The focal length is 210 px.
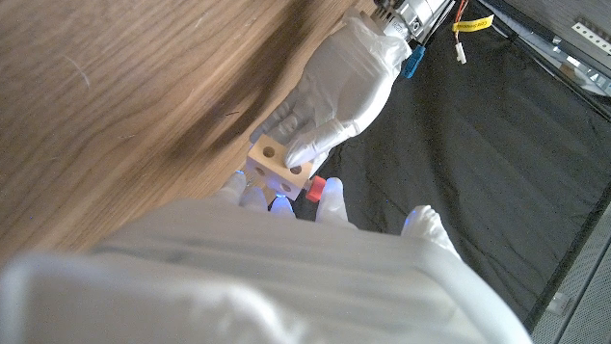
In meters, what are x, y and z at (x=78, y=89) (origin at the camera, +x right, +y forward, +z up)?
(-0.145, 0.142, 0.049)

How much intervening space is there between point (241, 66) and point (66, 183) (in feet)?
0.583

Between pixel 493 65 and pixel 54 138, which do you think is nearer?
pixel 54 138

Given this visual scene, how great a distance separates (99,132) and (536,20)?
2.483 metres

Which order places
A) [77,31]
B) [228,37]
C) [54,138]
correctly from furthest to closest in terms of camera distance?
[228,37], [54,138], [77,31]

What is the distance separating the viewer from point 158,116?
19.8cm

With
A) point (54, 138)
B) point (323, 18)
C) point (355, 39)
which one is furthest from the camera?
point (323, 18)

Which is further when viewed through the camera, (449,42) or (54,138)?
(449,42)

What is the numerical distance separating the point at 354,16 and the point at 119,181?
0.281 meters

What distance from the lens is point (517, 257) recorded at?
0.662 metres

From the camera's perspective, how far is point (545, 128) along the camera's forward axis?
74.7 centimetres

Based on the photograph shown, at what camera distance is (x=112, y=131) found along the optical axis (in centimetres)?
17.4

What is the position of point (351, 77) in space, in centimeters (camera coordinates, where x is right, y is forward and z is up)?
(4.8, 22.7, 9.1)

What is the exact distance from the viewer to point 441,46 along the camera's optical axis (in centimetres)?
82.5

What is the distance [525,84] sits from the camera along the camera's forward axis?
31.07 inches

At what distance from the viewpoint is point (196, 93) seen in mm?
215

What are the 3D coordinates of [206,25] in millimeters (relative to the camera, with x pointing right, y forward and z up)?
(-81, 182, 111)

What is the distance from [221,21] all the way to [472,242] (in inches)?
33.49

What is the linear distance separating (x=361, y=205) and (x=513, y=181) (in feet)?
1.711

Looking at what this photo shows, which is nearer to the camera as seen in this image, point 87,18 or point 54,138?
point 87,18

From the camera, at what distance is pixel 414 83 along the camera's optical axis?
0.796 meters

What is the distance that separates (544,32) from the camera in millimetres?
1540

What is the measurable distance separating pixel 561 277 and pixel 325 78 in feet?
3.144
